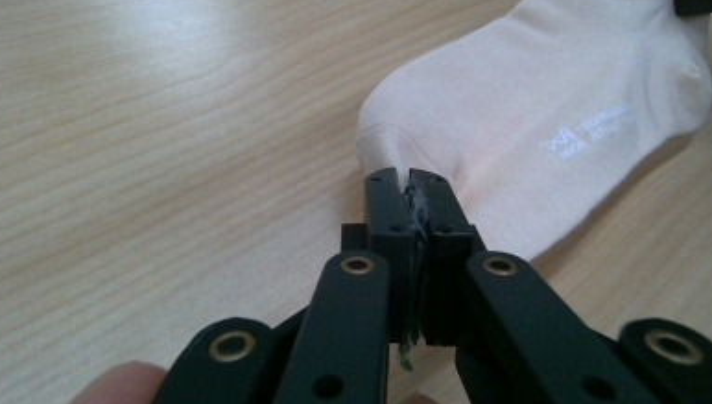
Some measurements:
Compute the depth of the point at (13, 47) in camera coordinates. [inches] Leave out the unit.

6.2

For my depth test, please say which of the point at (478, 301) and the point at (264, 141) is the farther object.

point at (264, 141)

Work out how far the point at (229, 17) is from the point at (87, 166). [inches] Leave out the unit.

3.7

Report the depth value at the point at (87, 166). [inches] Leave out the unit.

5.3

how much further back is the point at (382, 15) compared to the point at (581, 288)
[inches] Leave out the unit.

2.6

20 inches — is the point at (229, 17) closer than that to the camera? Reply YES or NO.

YES

